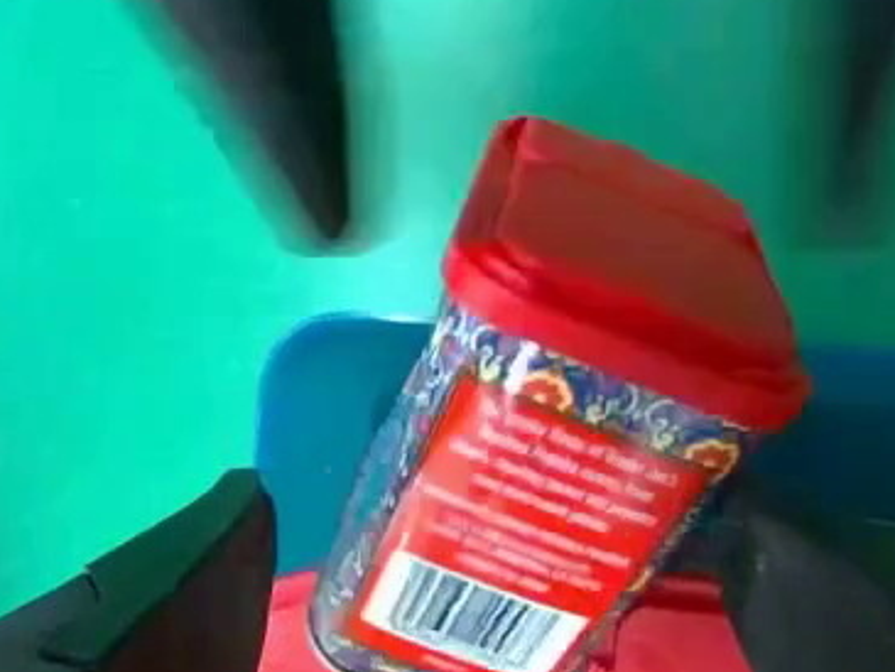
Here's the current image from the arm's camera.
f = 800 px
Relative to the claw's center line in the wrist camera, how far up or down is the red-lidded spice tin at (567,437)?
Up 15 mm.
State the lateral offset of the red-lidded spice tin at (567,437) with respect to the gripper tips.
Right 8 mm.
